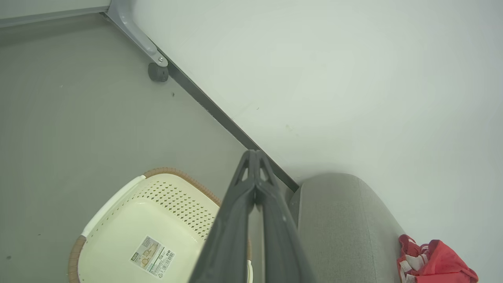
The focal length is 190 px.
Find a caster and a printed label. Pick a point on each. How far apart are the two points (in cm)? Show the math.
Caster: pixel (158, 72), depth ≈ 58.9 cm
Printed label: pixel (152, 258), depth ≈ 42.1 cm
Gap across the image ≈ 49.6 cm
Depth gap = 58.9 − 42.1 = 16.8 cm
Straight-line distance = √(gap across the image² + depth gap²) = √(49.6² + 16.8²) = 52.4 cm
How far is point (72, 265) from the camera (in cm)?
23.5
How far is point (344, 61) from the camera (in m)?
0.527
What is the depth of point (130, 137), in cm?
49.3
